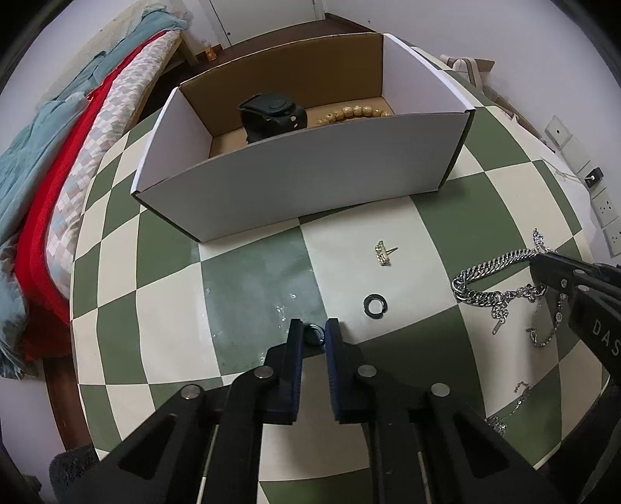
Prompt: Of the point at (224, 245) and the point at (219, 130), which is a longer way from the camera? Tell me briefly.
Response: Farther: the point at (219, 130)

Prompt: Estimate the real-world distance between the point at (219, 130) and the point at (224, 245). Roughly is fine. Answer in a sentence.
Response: I'd say 5 inches.

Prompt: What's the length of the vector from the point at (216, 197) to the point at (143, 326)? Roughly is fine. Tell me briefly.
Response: Around 5 inches.

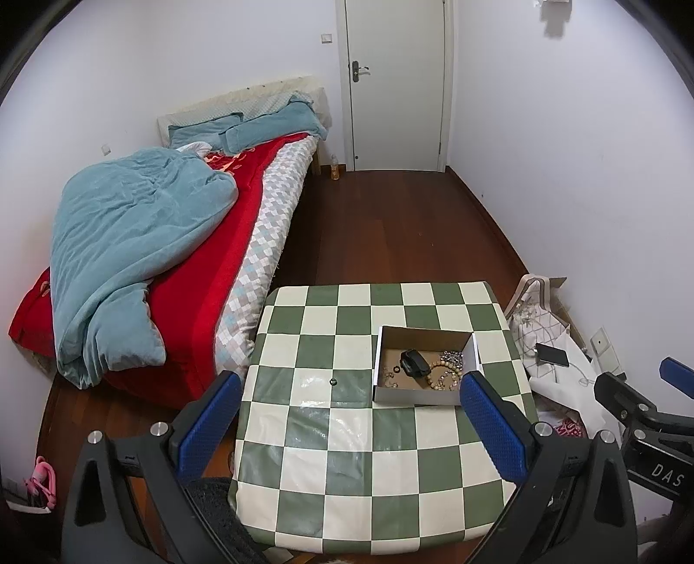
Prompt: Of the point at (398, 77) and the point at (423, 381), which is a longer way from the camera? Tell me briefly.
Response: Farther: the point at (398, 77)

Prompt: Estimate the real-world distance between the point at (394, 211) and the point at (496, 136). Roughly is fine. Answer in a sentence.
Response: I'd say 35 inches.

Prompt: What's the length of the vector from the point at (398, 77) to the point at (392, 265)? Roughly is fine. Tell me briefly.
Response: Around 64 inches.

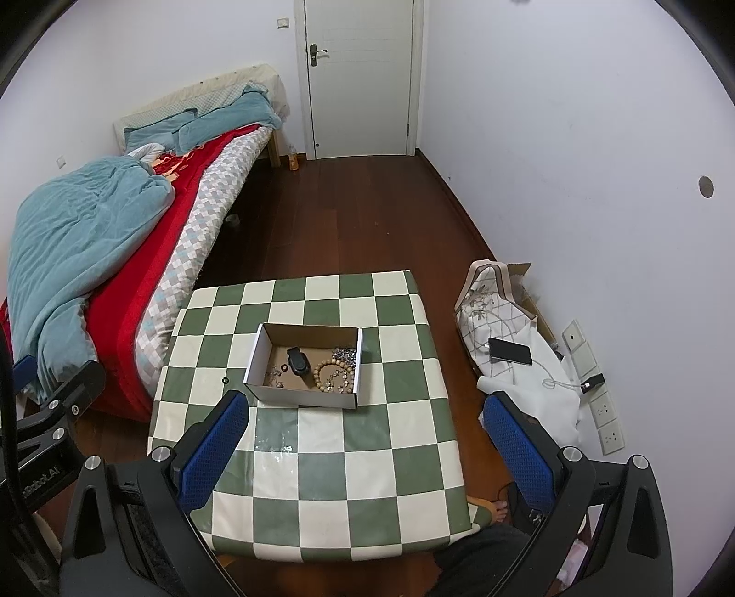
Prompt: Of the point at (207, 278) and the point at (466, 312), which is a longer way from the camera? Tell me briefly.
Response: Farther: the point at (207, 278)

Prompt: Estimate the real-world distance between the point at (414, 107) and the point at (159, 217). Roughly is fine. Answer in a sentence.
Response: I'd say 81 inches.

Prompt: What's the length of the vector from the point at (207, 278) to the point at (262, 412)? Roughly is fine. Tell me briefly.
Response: Around 43 inches.

